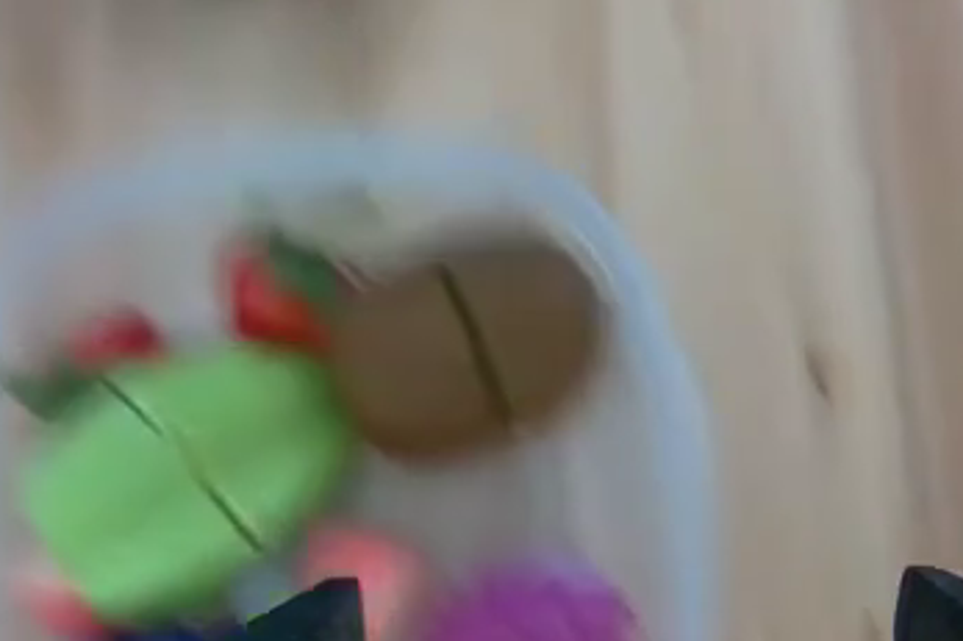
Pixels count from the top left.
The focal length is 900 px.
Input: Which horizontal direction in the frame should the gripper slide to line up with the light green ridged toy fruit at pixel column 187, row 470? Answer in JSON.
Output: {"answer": "left"}
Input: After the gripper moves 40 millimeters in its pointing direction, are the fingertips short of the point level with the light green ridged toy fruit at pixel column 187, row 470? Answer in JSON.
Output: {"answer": true}
